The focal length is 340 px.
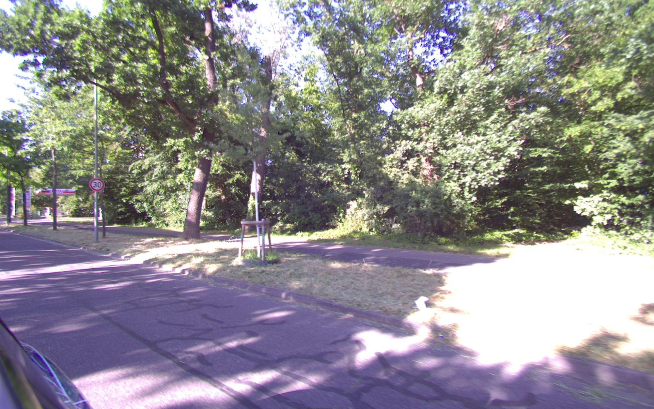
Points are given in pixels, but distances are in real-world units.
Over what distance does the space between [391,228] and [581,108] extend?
840cm

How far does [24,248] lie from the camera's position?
1541 cm

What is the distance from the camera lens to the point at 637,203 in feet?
43.5

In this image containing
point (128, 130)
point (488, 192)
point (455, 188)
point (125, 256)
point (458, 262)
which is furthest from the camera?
point (128, 130)

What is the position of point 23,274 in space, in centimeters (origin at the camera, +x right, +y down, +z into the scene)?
(-735, 171, 837)

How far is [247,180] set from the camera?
881 inches

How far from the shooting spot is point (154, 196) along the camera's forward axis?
95.8 ft

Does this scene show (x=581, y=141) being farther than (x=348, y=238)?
No

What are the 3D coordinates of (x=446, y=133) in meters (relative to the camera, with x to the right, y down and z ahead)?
(4.51, -2.46, 12.27)

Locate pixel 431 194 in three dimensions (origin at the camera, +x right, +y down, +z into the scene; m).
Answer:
(4.33, -0.35, 13.41)

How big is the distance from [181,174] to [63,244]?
760cm

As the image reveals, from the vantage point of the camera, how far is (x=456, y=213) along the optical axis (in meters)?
13.6

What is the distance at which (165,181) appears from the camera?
25646 millimetres

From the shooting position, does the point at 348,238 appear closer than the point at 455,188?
No

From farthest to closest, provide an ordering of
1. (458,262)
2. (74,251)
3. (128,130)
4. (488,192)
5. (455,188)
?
(128,130), (488,192), (74,251), (455,188), (458,262)

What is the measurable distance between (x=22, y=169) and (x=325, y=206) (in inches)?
1199

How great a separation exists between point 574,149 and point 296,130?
11.5m

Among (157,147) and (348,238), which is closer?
(348,238)

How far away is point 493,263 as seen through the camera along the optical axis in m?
8.31

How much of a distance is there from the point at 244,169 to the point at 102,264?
11.9 meters

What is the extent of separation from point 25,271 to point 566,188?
69.7 ft

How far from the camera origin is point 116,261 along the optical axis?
10.8m

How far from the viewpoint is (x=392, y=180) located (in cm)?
1532
